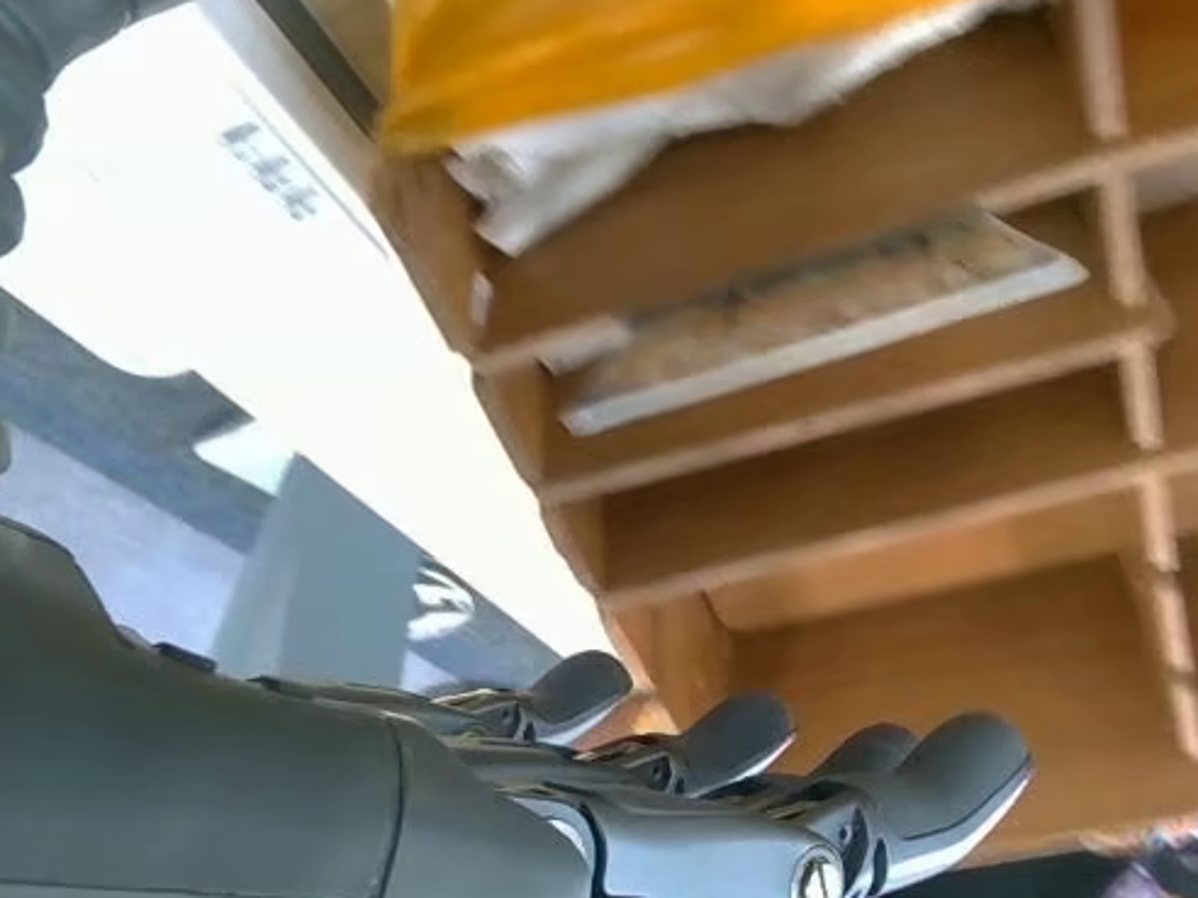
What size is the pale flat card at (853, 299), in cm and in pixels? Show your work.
True size ≈ 7.9 cm
Endpoints: (578, 384), (1041, 242)
Apparent size = √((1041 - 578)² + (384 - 242)²) = 484 px
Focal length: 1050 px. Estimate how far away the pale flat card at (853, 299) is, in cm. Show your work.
Depth = focal length · true size / apparent size = 1050 · 7.9 / 484 = 17.1 cm
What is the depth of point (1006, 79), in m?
0.153
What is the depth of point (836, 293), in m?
0.160
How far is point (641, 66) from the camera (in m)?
0.150
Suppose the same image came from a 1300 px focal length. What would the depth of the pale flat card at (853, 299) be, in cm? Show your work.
Depth = focal length · true size / apparent size = 1300 · 7.9 / 484 = 21.2 cm
